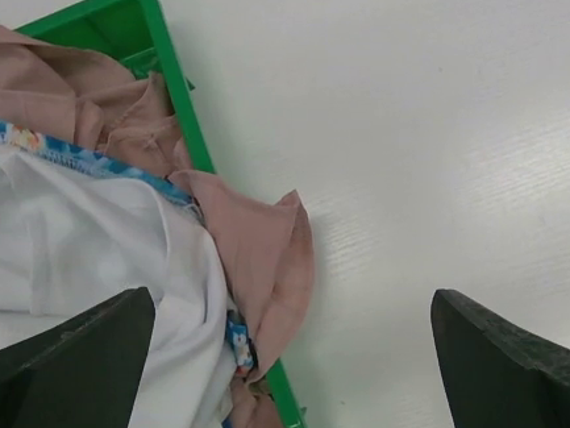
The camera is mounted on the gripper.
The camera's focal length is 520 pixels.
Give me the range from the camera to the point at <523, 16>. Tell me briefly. Close to 37.4 cm.
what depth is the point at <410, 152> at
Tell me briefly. Approximately 37.4 cm.
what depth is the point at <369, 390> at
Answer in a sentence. Its depth is about 35.6 cm.
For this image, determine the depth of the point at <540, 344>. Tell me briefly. Close to 9.5 cm.
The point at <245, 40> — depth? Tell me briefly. Roughly 40.6 cm from the viewpoint.
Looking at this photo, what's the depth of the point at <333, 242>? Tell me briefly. Depth: 37.4 cm.
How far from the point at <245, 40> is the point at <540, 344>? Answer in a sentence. My estimate is 35.8 cm.
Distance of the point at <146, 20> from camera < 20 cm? no
